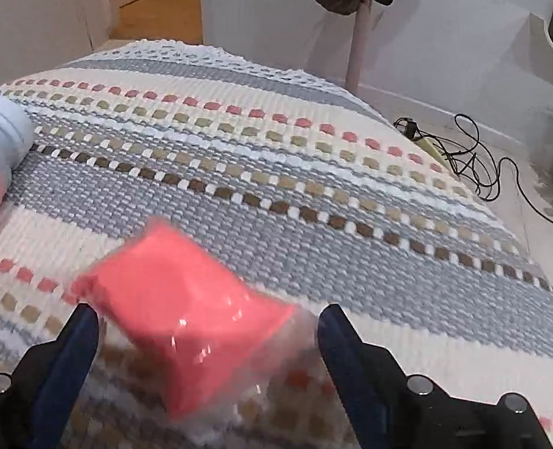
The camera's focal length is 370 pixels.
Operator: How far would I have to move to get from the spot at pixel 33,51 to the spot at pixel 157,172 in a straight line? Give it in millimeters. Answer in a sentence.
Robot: The spot at pixel 157,172 lies at a distance from the spot at pixel 33,51 of about 1782 millimeters.
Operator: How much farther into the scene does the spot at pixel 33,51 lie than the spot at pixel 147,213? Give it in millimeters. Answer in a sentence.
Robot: The distance from the camera to the spot at pixel 33,51 exceeds that to the spot at pixel 147,213 by 1174 millimeters.
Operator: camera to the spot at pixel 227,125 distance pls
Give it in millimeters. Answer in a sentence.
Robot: The spot at pixel 227,125 lies at roughly 187 millimeters from the camera.
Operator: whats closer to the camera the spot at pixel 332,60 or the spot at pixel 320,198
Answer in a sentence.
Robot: Between the spot at pixel 332,60 and the spot at pixel 320,198, the lens is nearest to the spot at pixel 320,198.
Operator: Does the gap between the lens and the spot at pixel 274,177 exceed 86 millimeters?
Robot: yes
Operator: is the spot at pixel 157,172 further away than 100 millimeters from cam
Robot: yes
